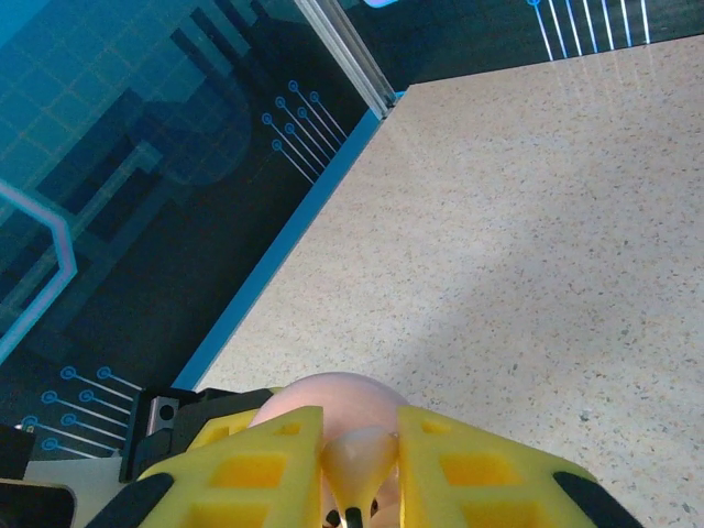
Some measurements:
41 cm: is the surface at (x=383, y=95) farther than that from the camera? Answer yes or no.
yes
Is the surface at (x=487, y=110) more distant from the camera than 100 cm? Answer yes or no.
no
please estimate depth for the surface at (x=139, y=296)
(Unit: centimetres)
61.7
